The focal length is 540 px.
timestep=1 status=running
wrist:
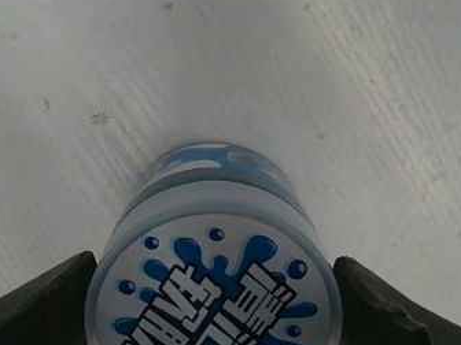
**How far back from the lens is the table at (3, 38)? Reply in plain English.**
It's about 187 mm away.

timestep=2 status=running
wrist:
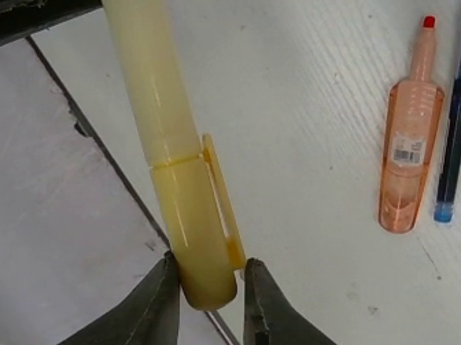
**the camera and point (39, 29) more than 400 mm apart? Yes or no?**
No.

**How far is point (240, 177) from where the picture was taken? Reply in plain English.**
I'd estimate 345 mm.

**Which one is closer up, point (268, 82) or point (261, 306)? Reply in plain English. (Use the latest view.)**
Point (261, 306) is closer to the camera.

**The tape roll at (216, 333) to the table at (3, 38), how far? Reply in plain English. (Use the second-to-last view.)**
About 127 mm.

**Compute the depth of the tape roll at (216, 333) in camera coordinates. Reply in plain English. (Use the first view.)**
Looks like 128 mm.

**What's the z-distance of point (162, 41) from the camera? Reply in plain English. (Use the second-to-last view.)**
About 185 mm.

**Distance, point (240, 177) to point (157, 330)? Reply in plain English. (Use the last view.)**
~256 mm

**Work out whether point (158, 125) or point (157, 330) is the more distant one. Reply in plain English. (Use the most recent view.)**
The more distant is point (158, 125).

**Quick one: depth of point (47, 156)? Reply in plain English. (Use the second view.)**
408 mm or so.

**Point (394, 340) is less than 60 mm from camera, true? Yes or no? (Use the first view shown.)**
No.

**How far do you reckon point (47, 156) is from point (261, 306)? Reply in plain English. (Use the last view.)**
Roughly 340 mm in a straight line.

